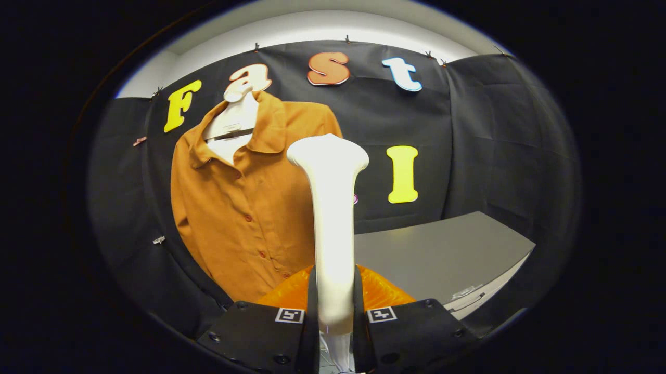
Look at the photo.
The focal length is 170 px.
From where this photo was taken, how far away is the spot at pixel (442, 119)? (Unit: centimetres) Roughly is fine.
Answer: 72 cm
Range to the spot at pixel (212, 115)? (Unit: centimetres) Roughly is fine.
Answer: 26 cm
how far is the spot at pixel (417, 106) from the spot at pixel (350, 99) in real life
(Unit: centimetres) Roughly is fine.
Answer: 35 cm
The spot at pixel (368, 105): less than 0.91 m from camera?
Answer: yes
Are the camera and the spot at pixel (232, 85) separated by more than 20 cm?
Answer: yes
